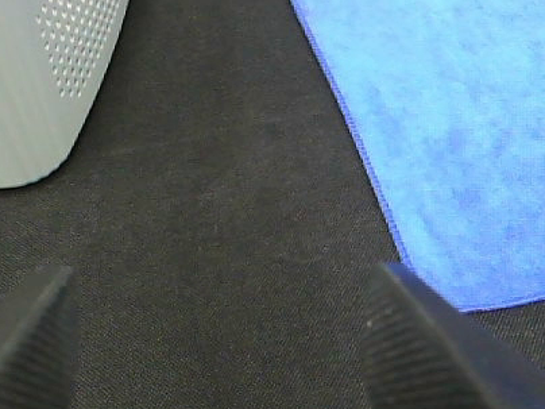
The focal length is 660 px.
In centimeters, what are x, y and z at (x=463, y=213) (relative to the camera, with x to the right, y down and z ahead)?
(12.0, 0.5, 43.7)

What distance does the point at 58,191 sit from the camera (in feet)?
1.465

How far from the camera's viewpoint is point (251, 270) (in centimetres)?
41.3

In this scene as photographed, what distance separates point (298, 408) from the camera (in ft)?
1.204

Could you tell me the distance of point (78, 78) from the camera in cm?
44.4

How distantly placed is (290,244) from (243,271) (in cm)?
3.5

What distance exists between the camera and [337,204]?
1.448 ft

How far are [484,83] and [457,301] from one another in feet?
0.603

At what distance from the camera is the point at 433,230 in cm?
43.1

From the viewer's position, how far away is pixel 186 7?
0.558m

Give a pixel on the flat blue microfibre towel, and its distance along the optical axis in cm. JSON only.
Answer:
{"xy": [491, 73], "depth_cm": 50.8}

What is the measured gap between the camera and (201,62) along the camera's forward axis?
51.8cm

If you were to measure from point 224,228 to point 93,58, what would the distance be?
16.1cm

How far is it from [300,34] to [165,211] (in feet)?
0.649

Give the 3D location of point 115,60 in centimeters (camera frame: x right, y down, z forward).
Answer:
(-12.6, -11.6, 52.0)

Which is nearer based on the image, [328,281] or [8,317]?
[8,317]

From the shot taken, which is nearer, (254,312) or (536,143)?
(254,312)
